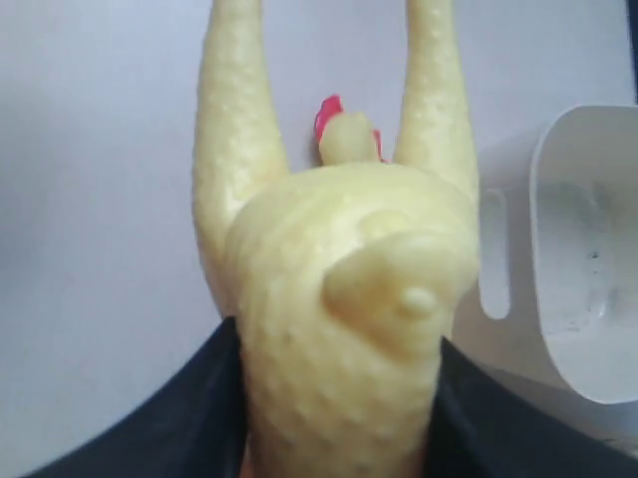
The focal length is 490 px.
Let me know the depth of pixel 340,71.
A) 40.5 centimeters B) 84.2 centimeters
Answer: A) 40.5 centimeters
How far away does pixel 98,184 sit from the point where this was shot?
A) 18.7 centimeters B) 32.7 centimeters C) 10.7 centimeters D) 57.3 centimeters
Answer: B) 32.7 centimeters
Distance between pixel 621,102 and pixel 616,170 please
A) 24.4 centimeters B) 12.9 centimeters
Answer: B) 12.9 centimeters
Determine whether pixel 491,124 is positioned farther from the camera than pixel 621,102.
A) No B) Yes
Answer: A) No
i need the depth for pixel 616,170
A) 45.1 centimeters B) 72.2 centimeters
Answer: A) 45.1 centimeters
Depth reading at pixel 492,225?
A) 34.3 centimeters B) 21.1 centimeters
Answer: A) 34.3 centimeters
